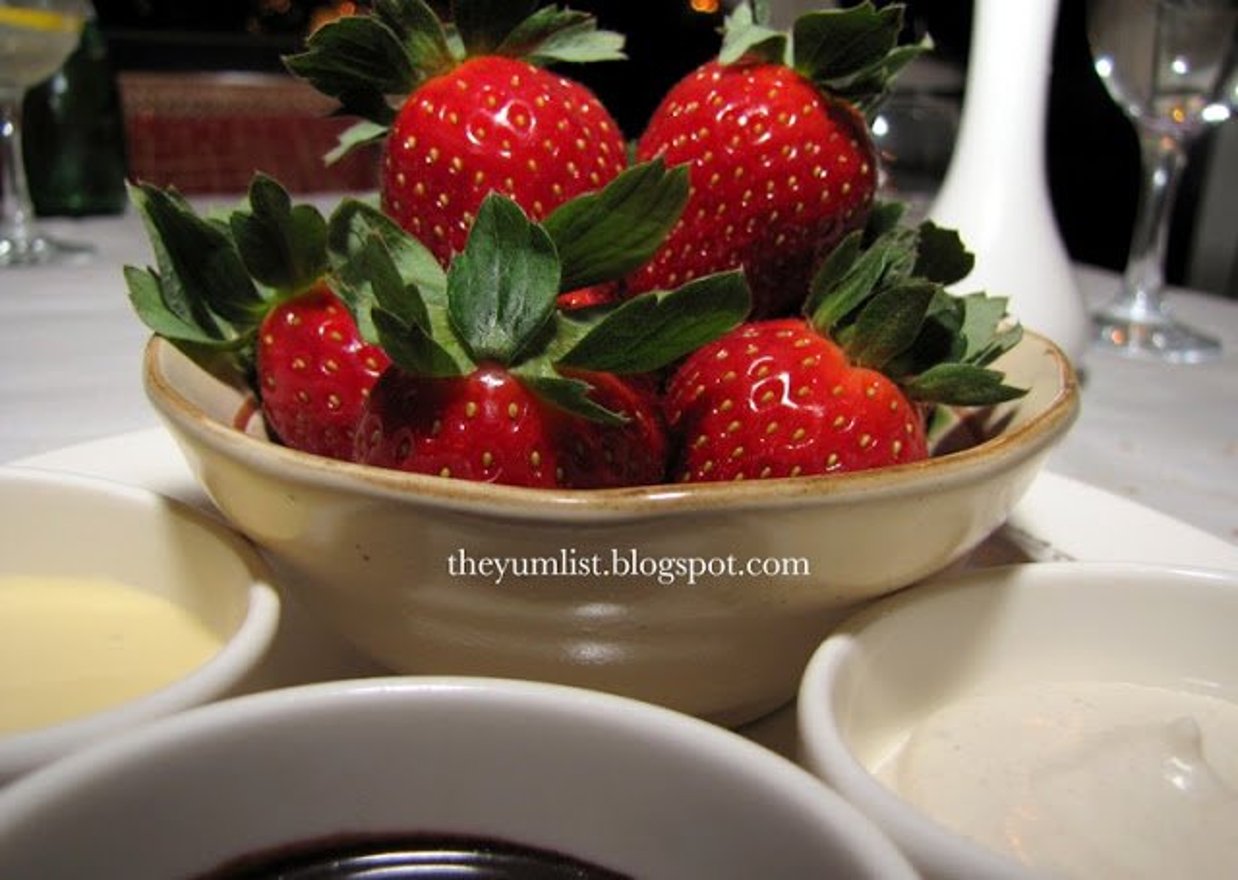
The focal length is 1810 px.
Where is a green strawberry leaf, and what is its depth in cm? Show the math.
Position in the image: (662, 325)
Endpoints: (561, 366), (749, 293)
Size in the image = √((749 − 561)² + (366 − 293)²) = 202 px
Actual size ≈ 3.3 cm
Distance = focal length × actual size / size in the image = 1810 × 3.3 / 202 = 29.6 cm
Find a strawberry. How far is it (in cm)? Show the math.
Position in the image: (530, 349)
Endpoints: (368, 399), (743, 283)
Size in the image = √((743 − 368)² + (399 − 283)²) = 393 px
Actual size ≈ 6.5 cm
Distance = focal length × actual size / size in the image = 1810 × 6.5 / 393 = 29.9 cm
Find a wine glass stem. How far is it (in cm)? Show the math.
Position in the image: (1153, 223)
Endpoints: (1140, 318), (1165, 134)
Size in the image = √((1165 − 1140)² + (318 − 134)²) = 186 px
Actual size ≈ 7.7 cm
Distance = focal length × actual size / size in the image = 1810 × 7.7 / 186 = 74.9 cm
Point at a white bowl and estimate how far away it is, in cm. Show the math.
Position in the image: (618, 612)
Endpoints: (246, 534), (997, 527)
Size in the image = √((997 − 246)² + (534 − 527)²) = 751 px
Actual size ≈ 12.5 cm
Distance = focal length × actual size / size in the image = 1810 × 12.5 / 751 = 30.1 cm
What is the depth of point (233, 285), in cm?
35.6
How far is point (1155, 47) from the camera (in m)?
0.686
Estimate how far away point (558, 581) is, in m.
0.290
